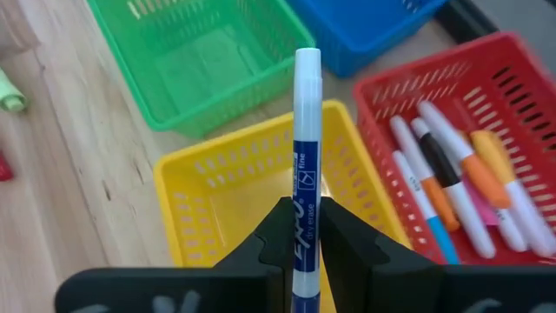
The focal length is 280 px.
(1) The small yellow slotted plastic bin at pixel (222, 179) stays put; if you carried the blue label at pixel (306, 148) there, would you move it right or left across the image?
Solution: Left.
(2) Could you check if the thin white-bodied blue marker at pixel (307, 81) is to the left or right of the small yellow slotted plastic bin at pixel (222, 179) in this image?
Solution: Right.
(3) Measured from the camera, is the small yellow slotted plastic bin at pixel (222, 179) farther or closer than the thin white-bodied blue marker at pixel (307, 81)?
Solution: Farther.
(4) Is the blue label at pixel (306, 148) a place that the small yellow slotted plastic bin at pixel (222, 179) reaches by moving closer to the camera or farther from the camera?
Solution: Closer.
